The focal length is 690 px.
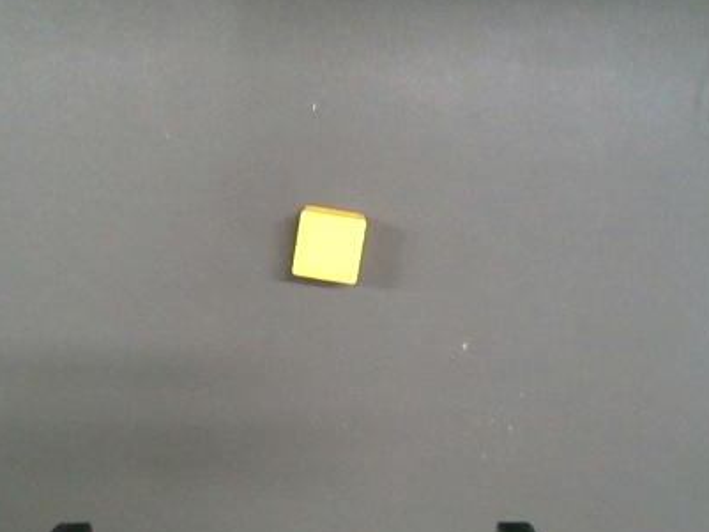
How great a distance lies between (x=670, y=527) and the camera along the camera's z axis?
0.61 meters

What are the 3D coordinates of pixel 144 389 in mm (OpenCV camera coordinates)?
(-185, 108, 587)

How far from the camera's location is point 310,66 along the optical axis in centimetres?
55.2

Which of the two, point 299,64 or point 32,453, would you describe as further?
point 32,453

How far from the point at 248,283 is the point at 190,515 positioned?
0.728 feet

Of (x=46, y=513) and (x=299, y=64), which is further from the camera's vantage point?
(x=46, y=513)

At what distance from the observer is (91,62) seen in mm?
547

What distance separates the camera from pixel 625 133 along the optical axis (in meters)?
0.56

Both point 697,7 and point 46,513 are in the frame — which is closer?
point 697,7

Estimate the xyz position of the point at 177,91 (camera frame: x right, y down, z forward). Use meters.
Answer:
(-0.142, -0.140, 0.552)

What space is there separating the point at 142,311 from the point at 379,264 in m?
0.21

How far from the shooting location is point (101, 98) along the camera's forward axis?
55.1 centimetres

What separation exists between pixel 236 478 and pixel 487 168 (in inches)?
13.59

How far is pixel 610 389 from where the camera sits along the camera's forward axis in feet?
1.95

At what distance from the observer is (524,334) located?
58.6 cm

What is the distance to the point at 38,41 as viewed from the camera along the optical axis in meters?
0.54

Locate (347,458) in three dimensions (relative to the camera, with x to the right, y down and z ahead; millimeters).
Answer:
(-7, 171, 599)

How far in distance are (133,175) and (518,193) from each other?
0.32 metres

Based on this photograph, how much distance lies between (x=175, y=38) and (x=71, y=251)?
196 millimetres

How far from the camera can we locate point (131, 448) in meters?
0.59

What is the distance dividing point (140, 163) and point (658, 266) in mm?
437
